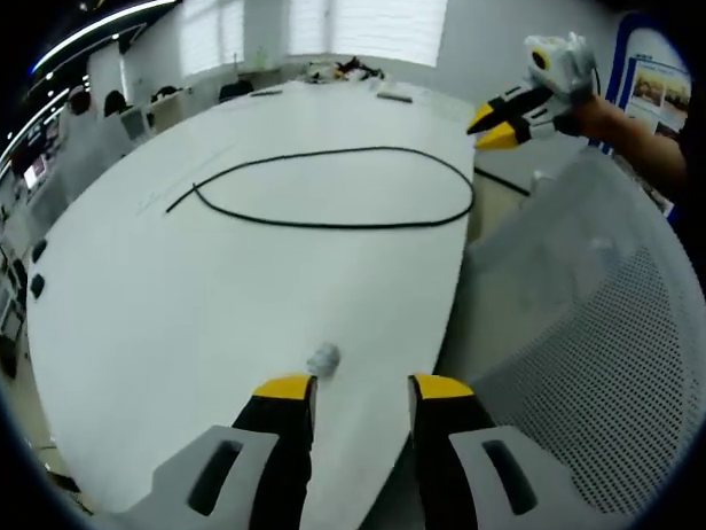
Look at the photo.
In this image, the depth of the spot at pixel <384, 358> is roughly 223 millimetres.
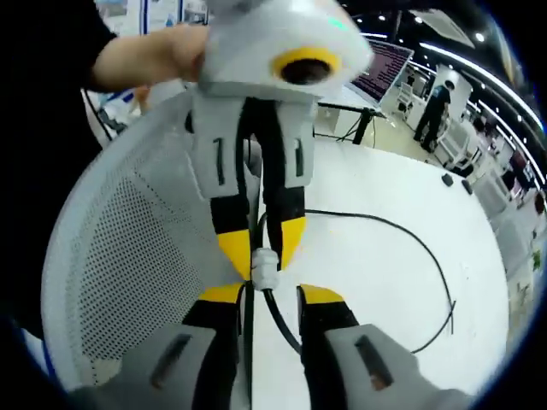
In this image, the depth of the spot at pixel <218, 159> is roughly 91 millimetres.
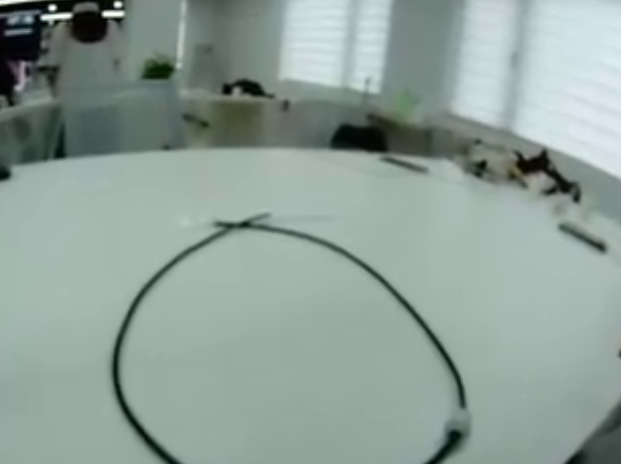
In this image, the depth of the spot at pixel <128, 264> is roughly 505 millimetres.
